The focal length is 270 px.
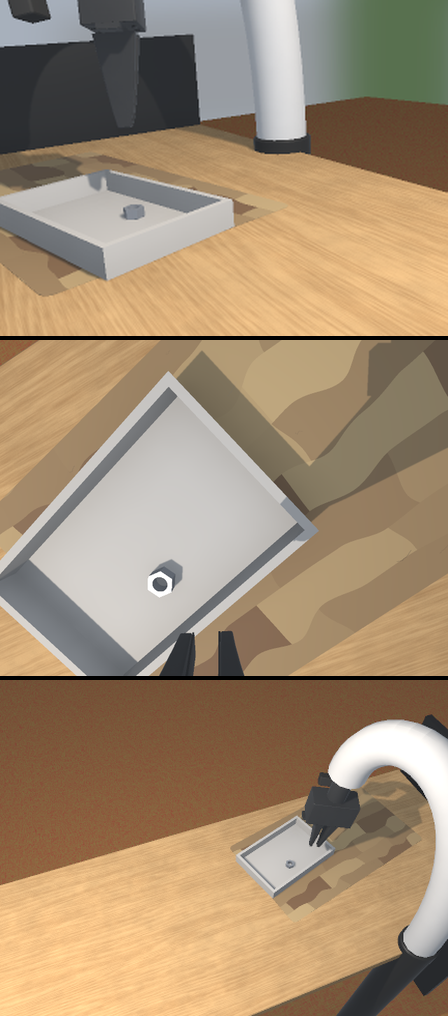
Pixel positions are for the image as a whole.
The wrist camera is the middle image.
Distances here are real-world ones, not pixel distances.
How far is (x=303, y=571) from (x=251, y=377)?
0.153m

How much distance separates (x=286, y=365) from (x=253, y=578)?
6.02 inches

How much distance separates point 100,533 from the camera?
21.8 centimetres

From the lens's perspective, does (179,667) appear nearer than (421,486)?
Yes

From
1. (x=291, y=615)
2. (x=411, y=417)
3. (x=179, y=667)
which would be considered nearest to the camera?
(x=179, y=667)

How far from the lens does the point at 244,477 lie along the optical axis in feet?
0.662

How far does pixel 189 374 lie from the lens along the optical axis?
195 mm

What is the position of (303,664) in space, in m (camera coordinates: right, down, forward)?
(0.068, 0.134, 0.228)

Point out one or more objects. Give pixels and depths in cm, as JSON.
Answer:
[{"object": "tray", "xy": [144, 529], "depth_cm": 21.5}, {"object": "nut", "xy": [158, 587], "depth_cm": 21.7}]

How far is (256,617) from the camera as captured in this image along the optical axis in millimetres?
224

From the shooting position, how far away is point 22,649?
24.8cm

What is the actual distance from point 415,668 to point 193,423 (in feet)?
0.880

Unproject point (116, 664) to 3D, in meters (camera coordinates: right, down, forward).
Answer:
(-0.096, 0.140, 0.239)

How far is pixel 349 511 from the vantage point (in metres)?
0.203

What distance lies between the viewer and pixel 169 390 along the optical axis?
177 millimetres

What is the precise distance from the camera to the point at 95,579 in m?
0.226

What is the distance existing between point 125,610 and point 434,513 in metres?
0.258

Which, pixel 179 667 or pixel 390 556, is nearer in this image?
pixel 179 667
